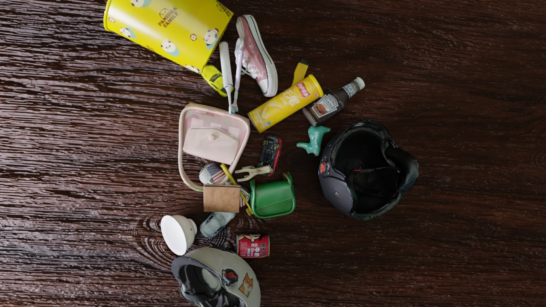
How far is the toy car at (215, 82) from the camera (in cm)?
111.0
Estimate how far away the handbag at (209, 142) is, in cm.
108.3
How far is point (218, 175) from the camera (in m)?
1.103
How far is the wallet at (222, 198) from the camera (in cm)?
107.8
